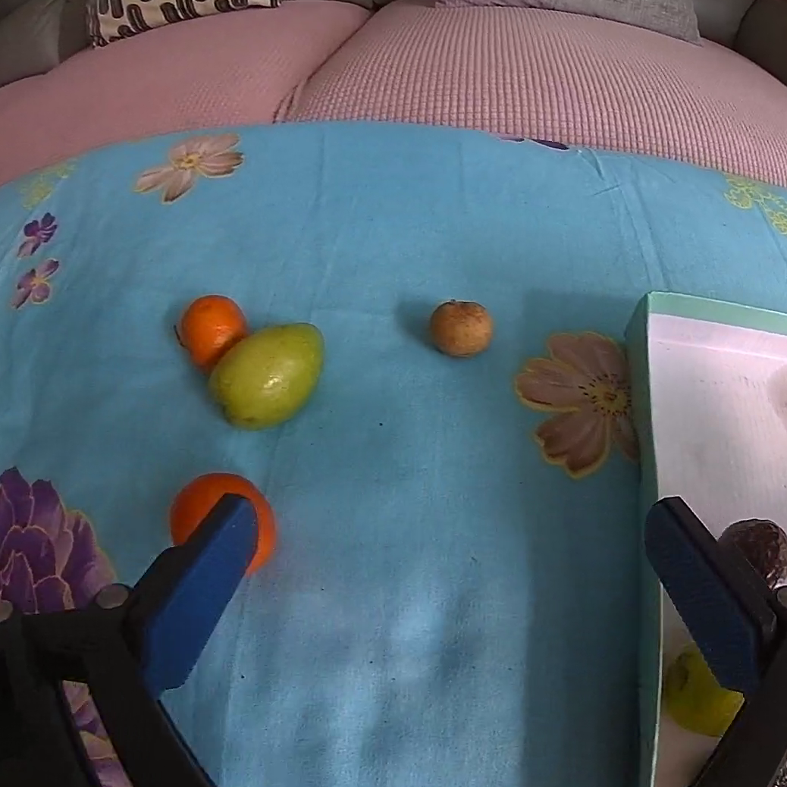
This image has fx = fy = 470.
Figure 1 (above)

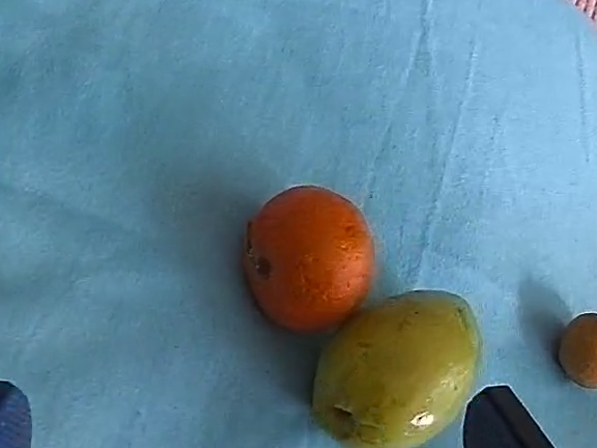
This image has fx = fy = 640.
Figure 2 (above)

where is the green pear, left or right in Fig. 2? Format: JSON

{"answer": "right"}

